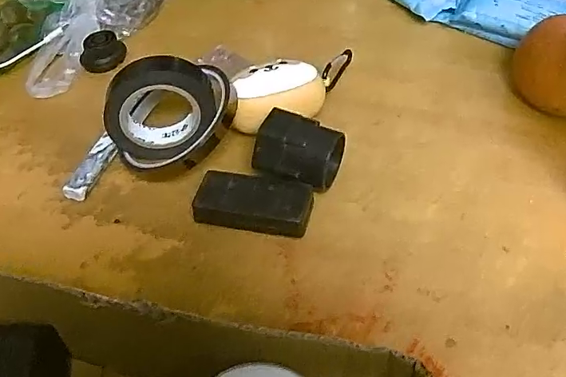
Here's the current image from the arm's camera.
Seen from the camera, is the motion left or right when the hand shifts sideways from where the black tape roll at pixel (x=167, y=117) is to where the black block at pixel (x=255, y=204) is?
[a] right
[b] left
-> a
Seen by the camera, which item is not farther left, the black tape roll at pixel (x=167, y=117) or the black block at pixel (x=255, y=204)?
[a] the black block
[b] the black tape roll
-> a
